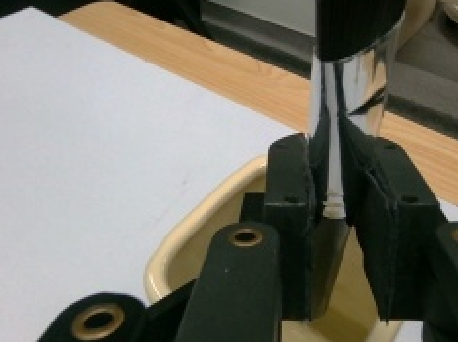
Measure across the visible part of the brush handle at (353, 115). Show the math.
Physical span ≈ 1.5 cm
Endpoints: (311, 107), (380, 121)
Span in pixels = √((380 - 311)² + (121 - 107)²) = 70 px
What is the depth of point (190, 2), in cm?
157.9
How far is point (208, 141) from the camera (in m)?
0.343
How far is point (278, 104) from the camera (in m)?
0.415
